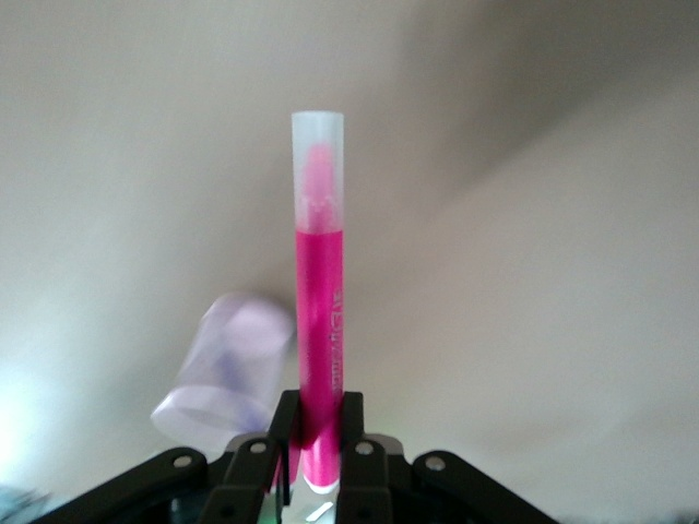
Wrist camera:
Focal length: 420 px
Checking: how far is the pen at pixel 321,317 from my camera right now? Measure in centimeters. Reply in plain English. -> The camera is separated from the pen at pixel 321,317 by 13.3 cm.
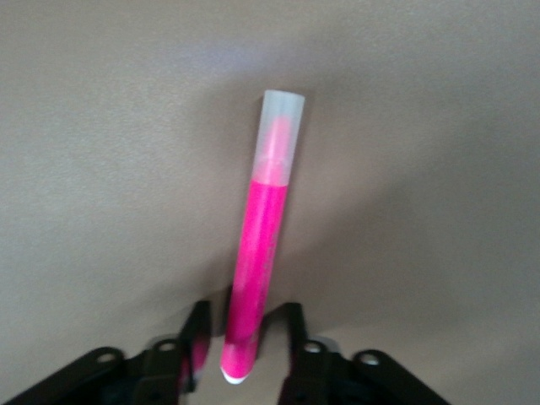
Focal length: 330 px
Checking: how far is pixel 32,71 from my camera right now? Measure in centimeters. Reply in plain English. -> The camera is separated from pixel 32,71 by 13.0 cm.
